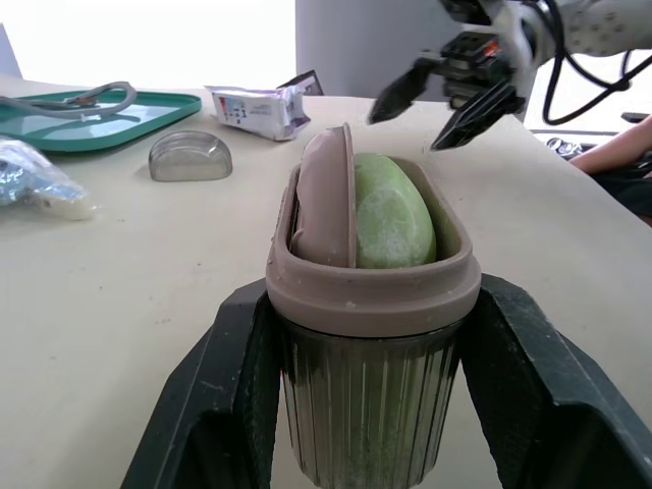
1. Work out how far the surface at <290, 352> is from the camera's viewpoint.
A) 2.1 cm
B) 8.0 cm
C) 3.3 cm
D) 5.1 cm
B
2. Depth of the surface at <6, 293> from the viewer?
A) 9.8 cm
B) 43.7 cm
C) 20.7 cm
C
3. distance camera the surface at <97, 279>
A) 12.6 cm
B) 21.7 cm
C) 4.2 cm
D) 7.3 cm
B
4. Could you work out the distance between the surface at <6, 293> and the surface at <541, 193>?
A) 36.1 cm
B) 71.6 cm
A
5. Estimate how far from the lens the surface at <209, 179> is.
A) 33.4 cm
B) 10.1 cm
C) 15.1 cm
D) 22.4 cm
A
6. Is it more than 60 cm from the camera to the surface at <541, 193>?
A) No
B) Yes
A
